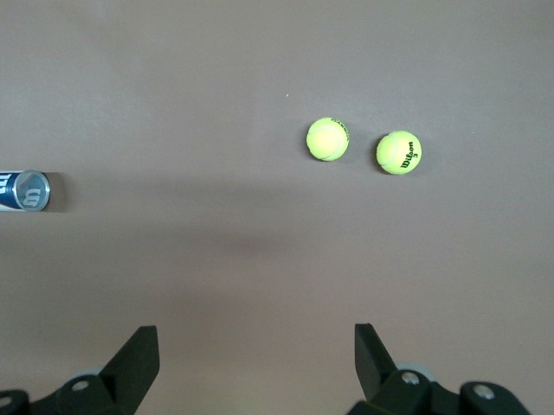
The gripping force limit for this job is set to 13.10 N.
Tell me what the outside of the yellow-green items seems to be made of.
It seems to be fuzzy felt.

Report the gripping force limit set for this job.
The gripping force limit is 13.10 N.

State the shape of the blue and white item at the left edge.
It is cylindrical with a round end.

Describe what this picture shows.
Two yellow-green tennis balls and a partly visible blue and white cylindrical item rest on a plain greyish surface, with two black gripper fingers at the bottom edge.

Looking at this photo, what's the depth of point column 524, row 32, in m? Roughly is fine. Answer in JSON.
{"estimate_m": 0.52}

